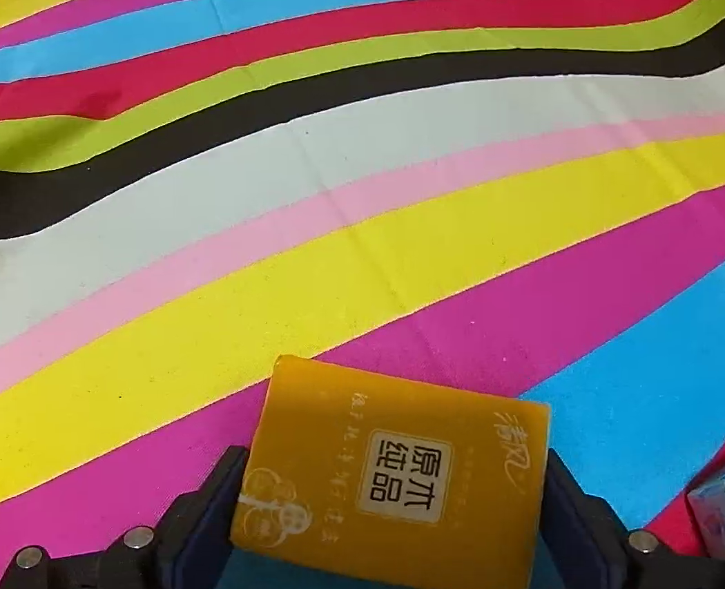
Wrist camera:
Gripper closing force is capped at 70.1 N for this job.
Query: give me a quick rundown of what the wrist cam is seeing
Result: A gripper with dark fingers is holding an orange pack with Chinese text on it. Beneath it is a fabric surface with wavy stripes in many colors, including yellow, pink, black, blue and red. Part of another object shows at the right edge.
Query: How far from the camera would you say the point at (710, 380) is?
Result: 13.0 centimeters
Query: Distance of the orange tissue pack located at (397, 481) relative to the point at (128, 563)?
Result: 6.1 centimeters
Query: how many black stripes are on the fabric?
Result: There is one black stripe.
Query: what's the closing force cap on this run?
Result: 70.1 N
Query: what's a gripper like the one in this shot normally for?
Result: Grasping and holding objects
